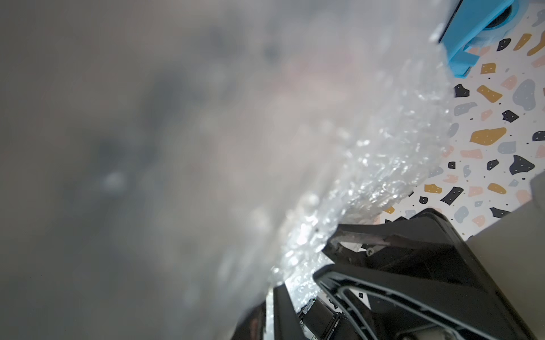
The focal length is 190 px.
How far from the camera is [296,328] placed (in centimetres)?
6.1

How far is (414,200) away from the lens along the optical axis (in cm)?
57.9

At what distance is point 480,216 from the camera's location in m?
0.508

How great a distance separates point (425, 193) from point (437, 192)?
2.6 cm

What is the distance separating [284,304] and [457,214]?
69.7cm

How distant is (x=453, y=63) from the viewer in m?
0.214

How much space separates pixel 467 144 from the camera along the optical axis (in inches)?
19.84

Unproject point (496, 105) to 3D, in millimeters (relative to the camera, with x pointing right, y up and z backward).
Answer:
(558, 160, -470)

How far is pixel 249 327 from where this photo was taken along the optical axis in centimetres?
6.7

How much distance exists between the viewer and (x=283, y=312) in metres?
0.068

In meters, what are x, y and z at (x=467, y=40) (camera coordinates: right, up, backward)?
(0.210, 0.133, -0.202)

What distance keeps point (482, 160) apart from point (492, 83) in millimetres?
179

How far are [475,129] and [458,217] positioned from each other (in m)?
0.226

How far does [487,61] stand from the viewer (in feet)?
1.543

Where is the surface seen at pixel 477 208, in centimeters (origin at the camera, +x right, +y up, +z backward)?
(55.4, -8.5, -50.8)

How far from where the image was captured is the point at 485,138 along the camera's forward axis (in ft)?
1.588
